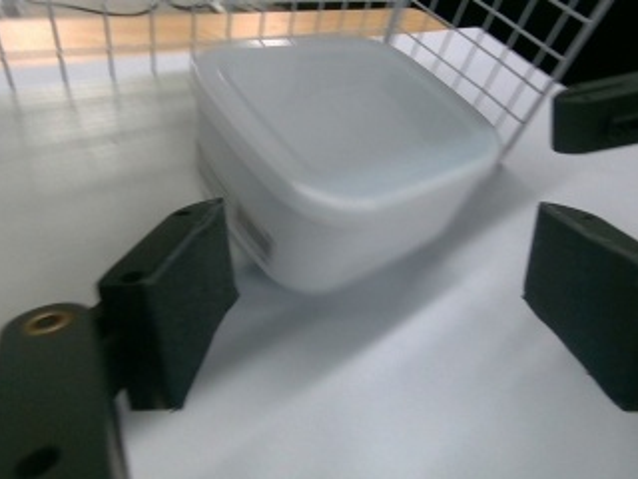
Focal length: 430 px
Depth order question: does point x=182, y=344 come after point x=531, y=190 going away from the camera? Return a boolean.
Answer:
False
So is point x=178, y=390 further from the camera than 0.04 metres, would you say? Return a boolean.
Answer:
True
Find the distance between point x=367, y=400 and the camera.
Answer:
Roughly 0.186 metres.
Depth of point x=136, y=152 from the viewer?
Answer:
Roughly 0.237 metres.
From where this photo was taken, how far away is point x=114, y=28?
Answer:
Roughly 0.361 metres.
